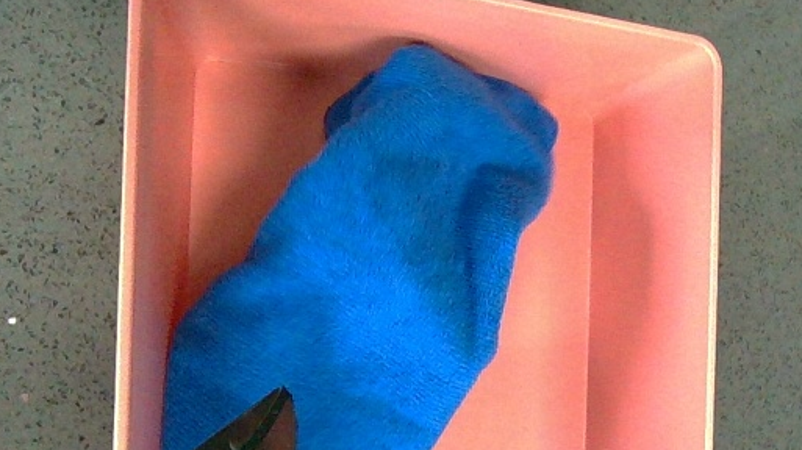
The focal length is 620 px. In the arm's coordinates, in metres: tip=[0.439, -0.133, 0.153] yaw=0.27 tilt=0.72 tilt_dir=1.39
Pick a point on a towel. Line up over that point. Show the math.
Towel: pixel (385, 311)
Going straight down, the gripper lands at: (363, 363)
Error right in the picture ≈ 0.007 m
Error up in the picture ≈ 0.022 m
Picture right, in the arm's axes = (cos(yaw), sin(yaw)) = (cos(0.27), sin(0.27)) = (0.964, 0.267)
Picture up, in the arm's axes = (-sin(yaw), cos(yaw)) = (-0.267, 0.964)
Move = error right × picture right + error up × picture up = 0.007 × (0.964, 0.267) + 0.022 × (-0.267, 0.964) = (0.001, 0.023) m
Target = tip + move = (0.439, -0.133) + (0.001, 0.023) = (0.440, -0.110) m
Distance to move = √(0.001² + 0.023²) = 0.023 m
Lined up before moving (within 0.02 m)? 0.023 ≥ 0.02, so no
